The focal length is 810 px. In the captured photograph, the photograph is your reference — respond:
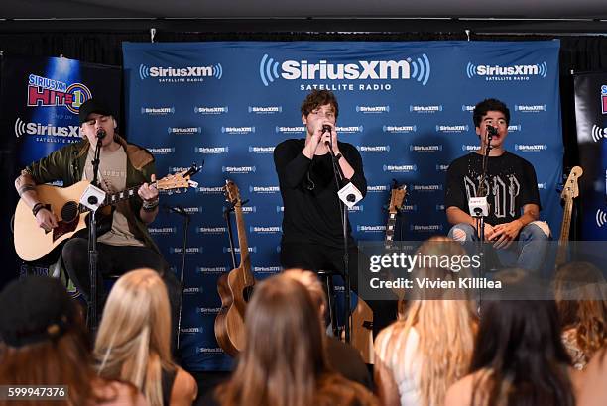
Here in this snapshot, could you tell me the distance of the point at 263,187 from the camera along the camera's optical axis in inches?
253

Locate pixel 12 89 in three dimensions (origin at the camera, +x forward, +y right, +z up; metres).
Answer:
(6.10, -2.18, 0.85)

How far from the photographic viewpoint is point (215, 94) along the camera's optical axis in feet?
21.3

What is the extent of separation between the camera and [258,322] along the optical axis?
7.22 feet

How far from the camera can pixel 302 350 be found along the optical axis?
2189 mm

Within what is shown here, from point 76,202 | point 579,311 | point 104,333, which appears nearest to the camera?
point 104,333

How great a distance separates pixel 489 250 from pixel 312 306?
342 cm

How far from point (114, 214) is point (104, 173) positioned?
0.27 metres

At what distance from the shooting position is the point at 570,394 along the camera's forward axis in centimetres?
235

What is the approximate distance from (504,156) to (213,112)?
2.29m

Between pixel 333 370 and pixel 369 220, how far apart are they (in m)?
4.20

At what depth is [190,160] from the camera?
21.1 feet

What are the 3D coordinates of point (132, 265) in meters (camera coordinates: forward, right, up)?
(5.15, -1.08, -0.40)

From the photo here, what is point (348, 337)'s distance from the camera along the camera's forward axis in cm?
471

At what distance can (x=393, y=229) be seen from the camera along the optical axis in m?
5.71

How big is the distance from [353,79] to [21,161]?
2.64 meters

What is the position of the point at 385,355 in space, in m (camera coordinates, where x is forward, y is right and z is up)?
(2.85, 0.29, -0.54)

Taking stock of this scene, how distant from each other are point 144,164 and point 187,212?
118 centimetres

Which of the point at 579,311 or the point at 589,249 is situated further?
the point at 589,249

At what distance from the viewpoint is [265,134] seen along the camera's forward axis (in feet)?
21.2

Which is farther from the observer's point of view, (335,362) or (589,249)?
(589,249)

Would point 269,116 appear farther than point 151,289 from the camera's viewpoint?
Yes

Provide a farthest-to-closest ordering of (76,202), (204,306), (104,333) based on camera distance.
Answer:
(204,306) → (76,202) → (104,333)
